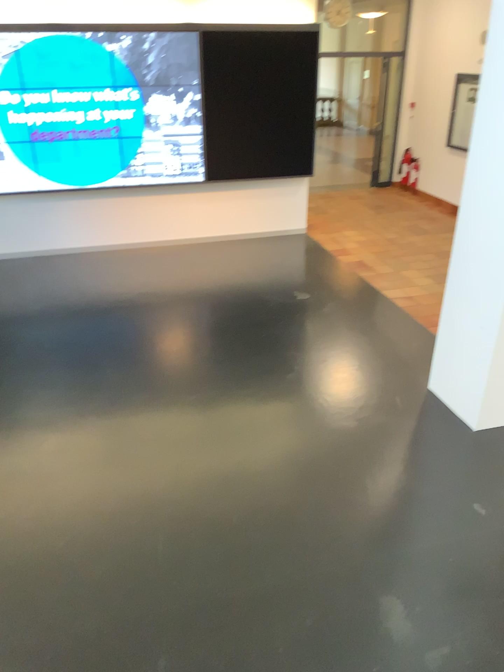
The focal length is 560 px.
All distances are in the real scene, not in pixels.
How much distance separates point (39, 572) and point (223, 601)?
98 centimetres

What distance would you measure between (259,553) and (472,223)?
2.57 meters

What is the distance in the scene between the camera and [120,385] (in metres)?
4.56

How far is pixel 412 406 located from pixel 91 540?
2.49 m

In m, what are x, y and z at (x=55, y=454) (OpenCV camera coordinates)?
(-1.32, 0.85, 3.78)

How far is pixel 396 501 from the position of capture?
3391 mm

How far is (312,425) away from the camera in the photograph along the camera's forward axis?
13.4ft

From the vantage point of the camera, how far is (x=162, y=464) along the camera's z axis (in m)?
3.69

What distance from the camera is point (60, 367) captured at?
15.7ft

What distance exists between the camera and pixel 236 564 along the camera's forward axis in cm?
298

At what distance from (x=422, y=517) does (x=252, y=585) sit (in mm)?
1104

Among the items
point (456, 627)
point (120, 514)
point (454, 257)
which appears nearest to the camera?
point (456, 627)

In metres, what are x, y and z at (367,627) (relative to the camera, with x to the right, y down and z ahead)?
(0.55, 1.42, 2.65)

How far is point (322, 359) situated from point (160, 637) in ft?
9.18

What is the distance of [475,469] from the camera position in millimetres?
3652

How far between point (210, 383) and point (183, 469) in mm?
1072

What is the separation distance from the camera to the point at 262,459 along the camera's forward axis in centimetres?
375

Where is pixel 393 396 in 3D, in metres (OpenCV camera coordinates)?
(1.13, 0.53, 4.40)

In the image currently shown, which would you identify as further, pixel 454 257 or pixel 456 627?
pixel 454 257

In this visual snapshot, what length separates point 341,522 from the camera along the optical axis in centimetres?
323

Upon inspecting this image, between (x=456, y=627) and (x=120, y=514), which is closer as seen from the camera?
(x=456, y=627)

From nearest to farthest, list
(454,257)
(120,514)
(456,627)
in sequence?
(456,627), (120,514), (454,257)
